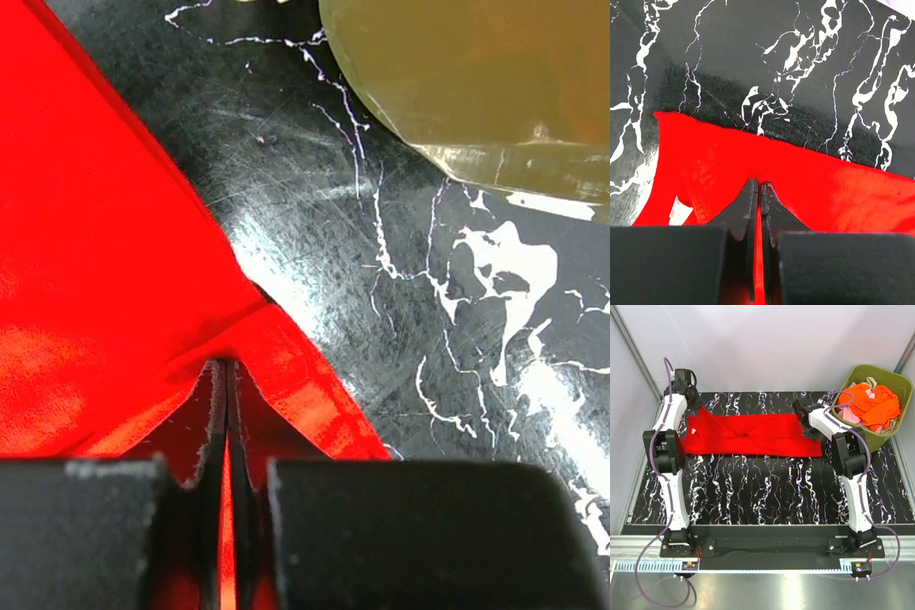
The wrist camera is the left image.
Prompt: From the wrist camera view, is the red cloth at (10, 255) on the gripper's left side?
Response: Yes

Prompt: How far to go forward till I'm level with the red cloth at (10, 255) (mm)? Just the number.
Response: 17

